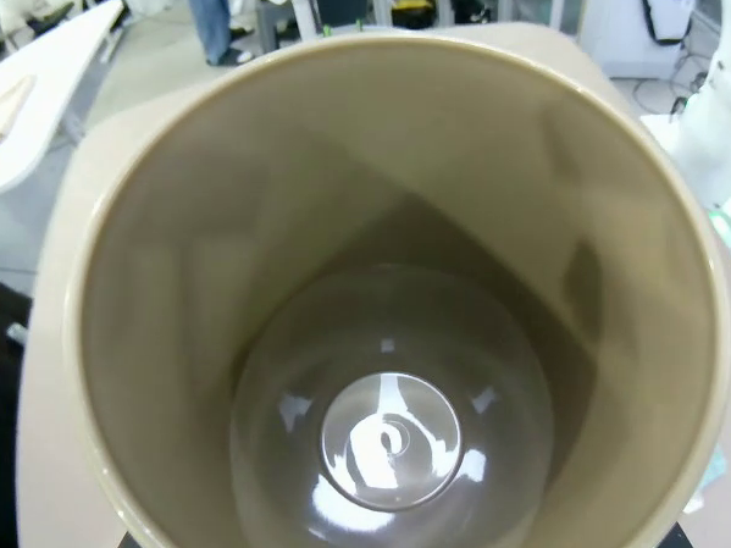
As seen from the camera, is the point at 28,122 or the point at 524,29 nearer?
the point at 524,29

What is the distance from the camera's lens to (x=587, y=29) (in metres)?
1.662

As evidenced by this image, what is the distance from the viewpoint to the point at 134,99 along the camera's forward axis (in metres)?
1.952

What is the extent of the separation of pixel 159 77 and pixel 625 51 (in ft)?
7.617

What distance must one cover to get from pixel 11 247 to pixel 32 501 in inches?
74.10

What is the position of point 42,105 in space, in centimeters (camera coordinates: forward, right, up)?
(53.7, -51.6, 26.8)

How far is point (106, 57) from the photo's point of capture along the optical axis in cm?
224.1

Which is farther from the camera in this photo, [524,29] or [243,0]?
[243,0]

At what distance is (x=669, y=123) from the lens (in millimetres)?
524

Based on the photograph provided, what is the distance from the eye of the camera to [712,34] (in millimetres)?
1902

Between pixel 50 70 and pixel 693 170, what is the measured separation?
3.406ft

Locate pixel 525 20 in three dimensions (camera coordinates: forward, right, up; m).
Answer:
(1.998, 0.851, 1.356)

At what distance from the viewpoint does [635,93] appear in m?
1.730

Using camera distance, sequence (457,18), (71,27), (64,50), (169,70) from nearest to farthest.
(64,50) < (71,27) < (457,18) < (169,70)

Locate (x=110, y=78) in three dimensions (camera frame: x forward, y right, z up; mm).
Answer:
(2115, -1487, 1137)

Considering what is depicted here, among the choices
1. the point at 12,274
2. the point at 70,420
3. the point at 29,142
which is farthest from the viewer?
the point at 12,274

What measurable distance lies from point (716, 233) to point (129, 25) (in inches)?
134.28

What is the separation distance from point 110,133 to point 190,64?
1968 millimetres

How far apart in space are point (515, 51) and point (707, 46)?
259.5 cm

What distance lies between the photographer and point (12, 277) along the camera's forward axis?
1.440m

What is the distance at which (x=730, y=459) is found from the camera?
0.200m

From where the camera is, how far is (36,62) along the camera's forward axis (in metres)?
0.648
